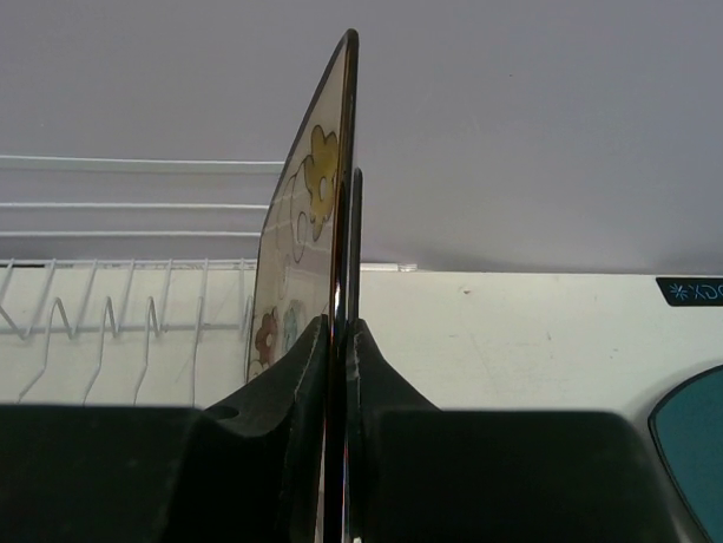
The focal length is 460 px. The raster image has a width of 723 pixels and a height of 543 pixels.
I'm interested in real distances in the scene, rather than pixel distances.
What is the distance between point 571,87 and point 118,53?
0.278m

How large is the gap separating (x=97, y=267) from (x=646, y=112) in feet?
1.421

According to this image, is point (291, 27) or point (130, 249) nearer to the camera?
point (291, 27)

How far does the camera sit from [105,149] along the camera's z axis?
1.009 ft

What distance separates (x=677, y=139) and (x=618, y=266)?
0.497 ft

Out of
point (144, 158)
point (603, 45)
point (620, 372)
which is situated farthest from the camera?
point (620, 372)

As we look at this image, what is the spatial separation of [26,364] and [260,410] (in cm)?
33.7

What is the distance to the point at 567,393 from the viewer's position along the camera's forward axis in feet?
1.247

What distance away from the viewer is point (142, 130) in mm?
299

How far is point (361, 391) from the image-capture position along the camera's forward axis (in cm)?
8.7

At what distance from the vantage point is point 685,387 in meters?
0.376

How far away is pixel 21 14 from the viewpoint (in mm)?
236

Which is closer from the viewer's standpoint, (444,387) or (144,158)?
(144,158)

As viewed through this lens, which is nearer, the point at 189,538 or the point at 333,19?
the point at 189,538

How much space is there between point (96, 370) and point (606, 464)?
1.204 feet

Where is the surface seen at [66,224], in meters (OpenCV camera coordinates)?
(-0.226, -0.036, 0.349)

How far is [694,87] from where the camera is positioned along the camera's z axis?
306 mm

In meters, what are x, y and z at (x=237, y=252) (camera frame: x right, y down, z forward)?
(-0.105, -0.017, 0.393)

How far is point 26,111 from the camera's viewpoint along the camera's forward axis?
11.02 inches

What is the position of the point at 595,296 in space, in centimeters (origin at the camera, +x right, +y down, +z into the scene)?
(22.4, 2.4, 44.2)

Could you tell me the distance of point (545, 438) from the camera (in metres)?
0.034

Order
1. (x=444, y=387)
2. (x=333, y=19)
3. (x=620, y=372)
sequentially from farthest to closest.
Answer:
1. (x=620, y=372)
2. (x=444, y=387)
3. (x=333, y=19)

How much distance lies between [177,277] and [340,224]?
0.964ft
